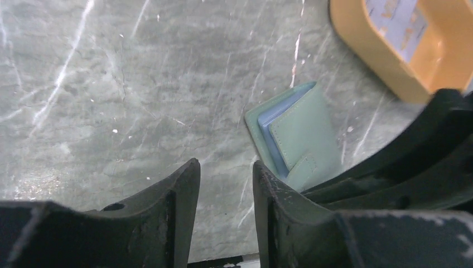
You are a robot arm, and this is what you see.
Is the horizontal gap from the credit cards seen at (398,20) to the right edge bigger than half the image width?
no
If someone blew on the credit cards seen at (398,20) from the side facing the middle of the photo, which way would it drift in the image, right or left?
right
If this photo were flipped left to right, which half would the part of the orange oval tray seen at (363,52) appear in, left or right?
left
If this image were displayed normally, would the part of the orange oval tray seen at (363,52) show up on the left or right half?
right
